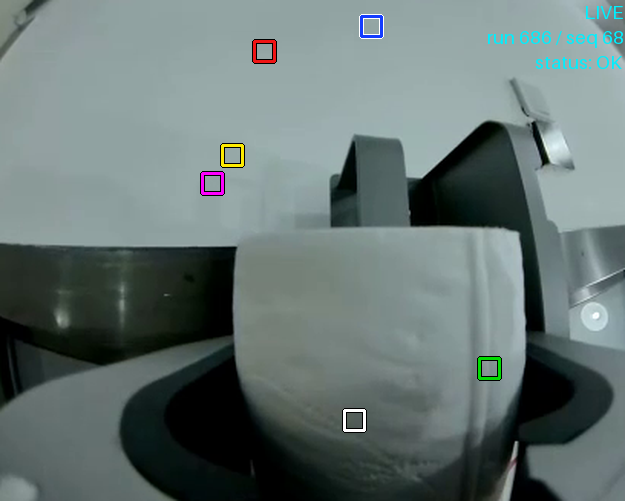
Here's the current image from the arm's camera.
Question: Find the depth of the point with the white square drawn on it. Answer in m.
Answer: Around 0.056 m.

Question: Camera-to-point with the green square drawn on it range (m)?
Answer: Around 0.045 m.

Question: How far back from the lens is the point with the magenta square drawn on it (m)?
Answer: Around 0.227 m.

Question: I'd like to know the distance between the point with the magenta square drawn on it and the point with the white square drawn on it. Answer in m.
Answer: Around 0.232 m.

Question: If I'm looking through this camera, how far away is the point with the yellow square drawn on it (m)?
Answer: Around 0.228 m.

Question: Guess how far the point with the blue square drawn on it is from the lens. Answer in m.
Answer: Around 0.242 m.

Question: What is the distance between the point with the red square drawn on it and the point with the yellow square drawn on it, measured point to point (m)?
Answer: Around 0.151 m.

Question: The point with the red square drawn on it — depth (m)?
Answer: Around 0.236 m.

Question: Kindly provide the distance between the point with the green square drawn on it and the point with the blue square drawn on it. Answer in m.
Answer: Around 0.414 m.

